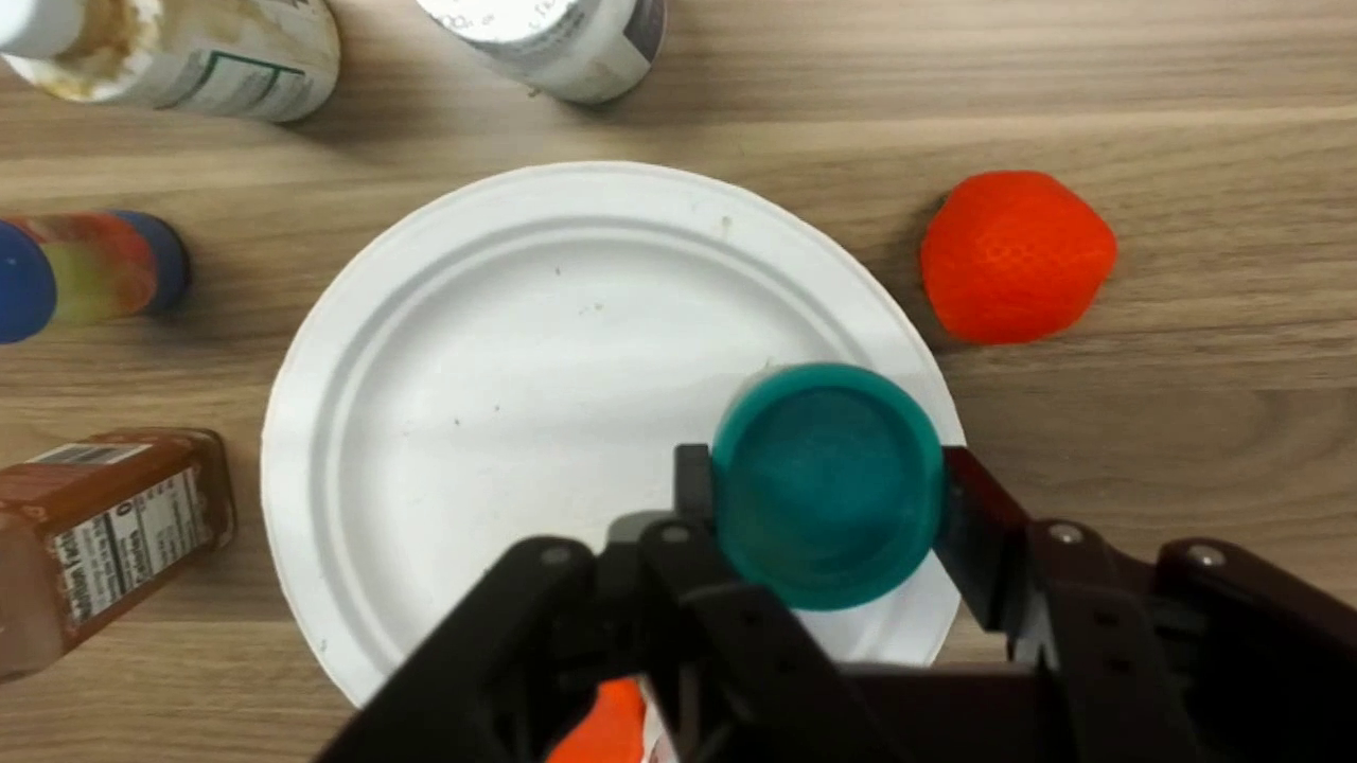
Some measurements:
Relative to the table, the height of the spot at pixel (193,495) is 2 centimeters.
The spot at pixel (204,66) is 6 centimeters above the table.
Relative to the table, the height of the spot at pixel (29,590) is 8 centimeters.
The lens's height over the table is 24 centimeters.
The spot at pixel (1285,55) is 0 centimeters above the table.
